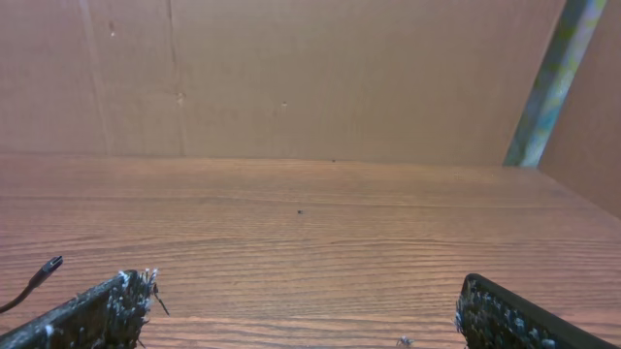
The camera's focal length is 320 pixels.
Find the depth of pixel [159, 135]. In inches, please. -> 23.6 in
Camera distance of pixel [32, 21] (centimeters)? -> 50.9 cm
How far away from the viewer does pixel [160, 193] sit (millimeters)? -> 487 mm
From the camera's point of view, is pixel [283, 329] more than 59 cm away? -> no
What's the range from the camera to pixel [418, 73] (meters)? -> 0.575 m
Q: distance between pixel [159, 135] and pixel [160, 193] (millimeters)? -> 162 mm
